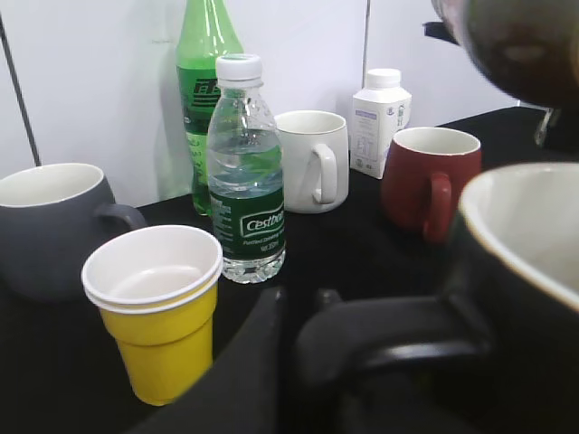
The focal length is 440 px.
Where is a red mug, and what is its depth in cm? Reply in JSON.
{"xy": [430, 176], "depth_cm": 39.4}
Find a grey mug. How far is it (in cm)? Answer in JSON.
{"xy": [49, 227], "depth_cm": 31.0}
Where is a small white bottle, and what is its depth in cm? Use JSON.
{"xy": [381, 122], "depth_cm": 53.6}
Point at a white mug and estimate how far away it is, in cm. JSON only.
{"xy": [311, 157], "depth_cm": 43.7}
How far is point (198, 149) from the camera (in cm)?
42.1
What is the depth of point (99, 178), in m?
0.349
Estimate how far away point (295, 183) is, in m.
0.451
